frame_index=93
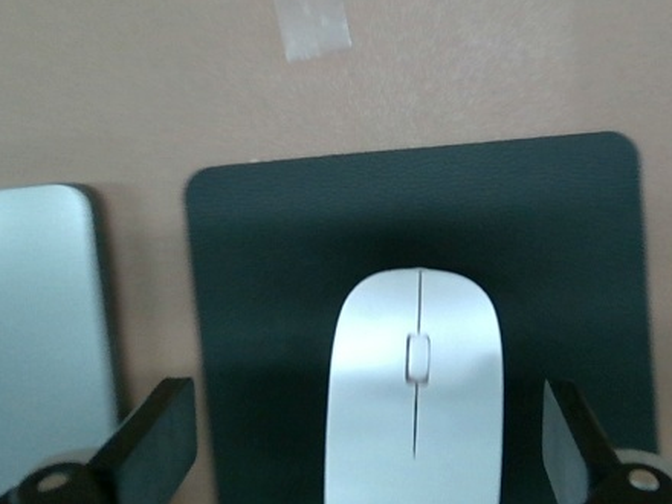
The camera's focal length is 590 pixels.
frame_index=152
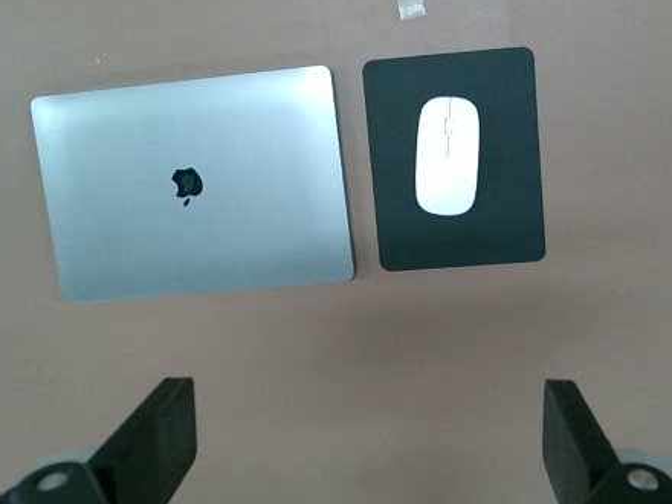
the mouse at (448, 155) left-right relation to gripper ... right
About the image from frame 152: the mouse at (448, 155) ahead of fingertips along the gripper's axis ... 0.40 m
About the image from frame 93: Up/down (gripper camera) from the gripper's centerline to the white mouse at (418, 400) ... down
